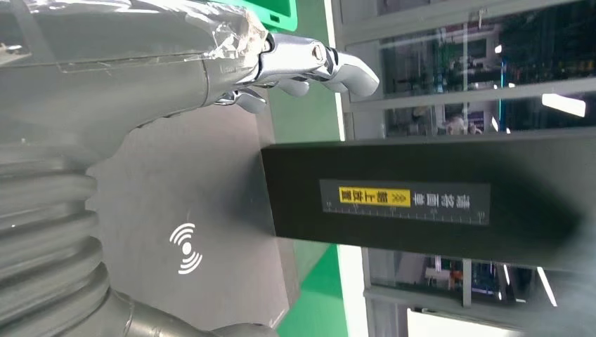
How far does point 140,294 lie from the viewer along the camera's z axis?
0.930 feet
